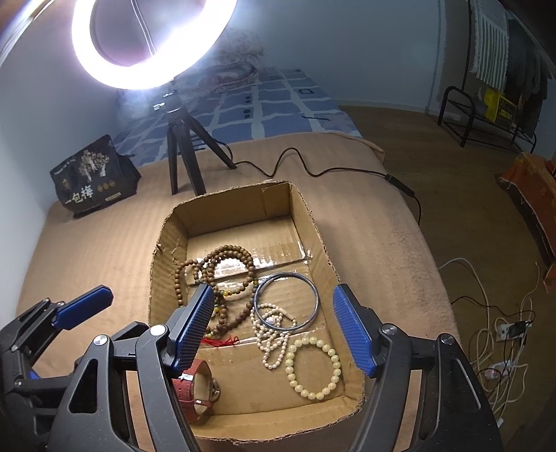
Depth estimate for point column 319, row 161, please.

Estimated at 38.3 cm.

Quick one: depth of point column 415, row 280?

Roughly 22.4 cm from the viewpoint.

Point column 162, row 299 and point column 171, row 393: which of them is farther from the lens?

Point column 162, row 299 is the more distant one.

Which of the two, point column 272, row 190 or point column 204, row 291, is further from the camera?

Farther: point column 272, row 190

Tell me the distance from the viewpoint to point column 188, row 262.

Point column 188, row 262 sits about 25.3 cm away.

